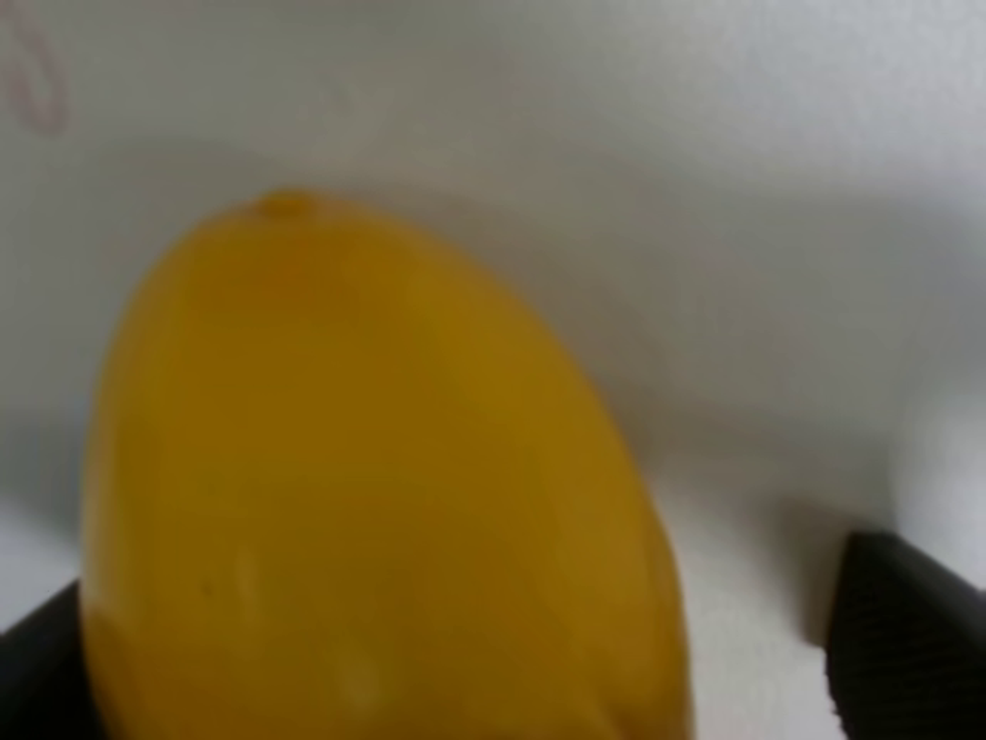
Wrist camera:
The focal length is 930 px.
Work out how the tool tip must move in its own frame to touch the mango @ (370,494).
left by 0.015 meters, up by 0.034 meters, back by 0.028 meters
